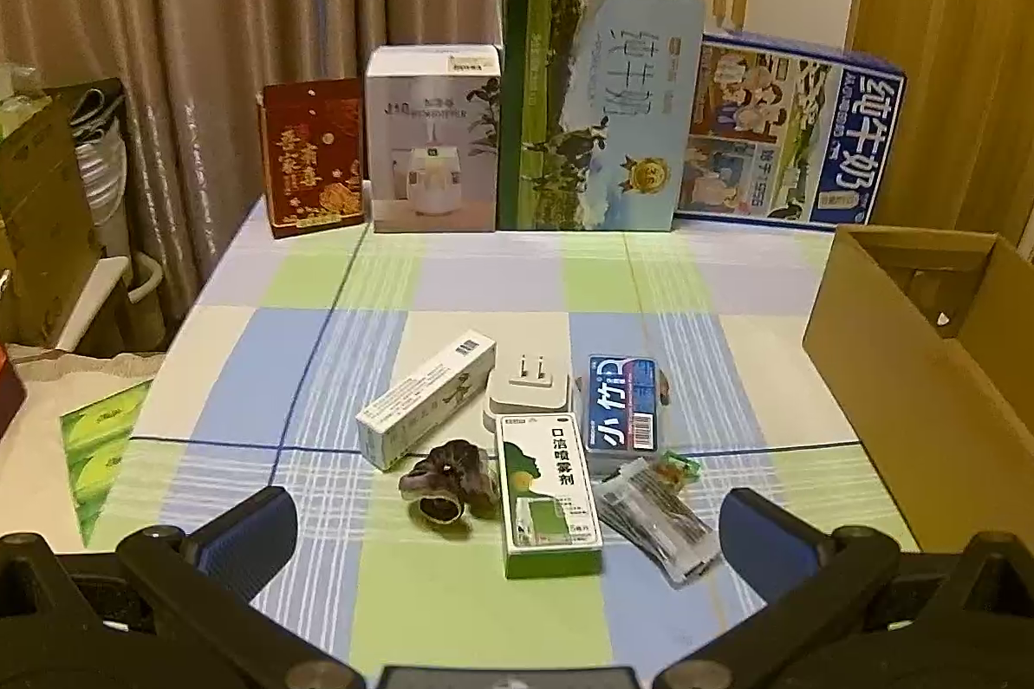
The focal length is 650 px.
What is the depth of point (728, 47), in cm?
61.9
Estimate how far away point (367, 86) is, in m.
0.584
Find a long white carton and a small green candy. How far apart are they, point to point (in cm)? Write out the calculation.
Long white carton: at (422, 399), depth ≈ 43.4 cm
Small green candy: at (679, 467), depth ≈ 43.0 cm
Offset in the image plane ≈ 18.3 cm
Depth offset = 43.4 − 43.0 = 0.4 cm
Total distance = √(offset in the image plane² + depth offset²) = √(18.3² + 0.4²) = 18.3 cm
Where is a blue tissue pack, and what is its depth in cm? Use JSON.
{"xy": [625, 412], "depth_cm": 43.7}
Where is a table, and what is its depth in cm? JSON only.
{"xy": [439, 290], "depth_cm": 60.6}
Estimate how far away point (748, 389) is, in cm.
51.1
